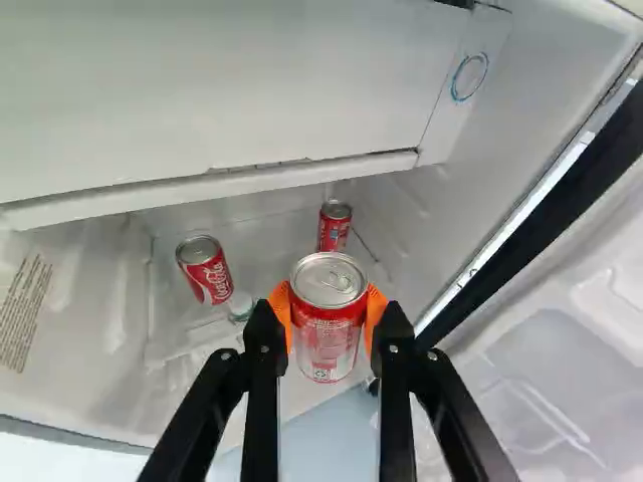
[request] Please estimate the real-world length of the white-lettered can near [207, 274], taking its longest visible dimension. Answer in a sentence.
[reply] The estimated length of the white-lettered can near [207, 274] is 11.0 centimeters.
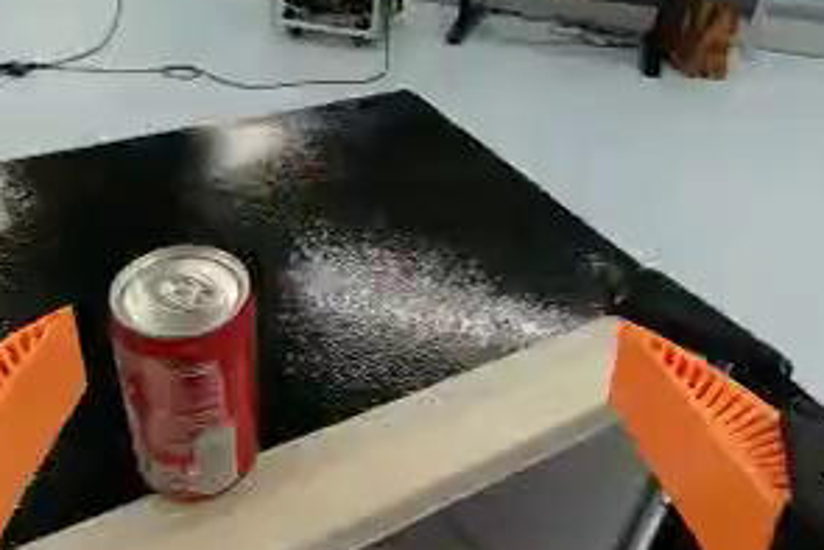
[request] Please estimate the real-world length of the red metal can, taking its longest visible dimension. Answer in a sentence.
[reply] The estimated length of the red metal can is 11.3 centimeters.
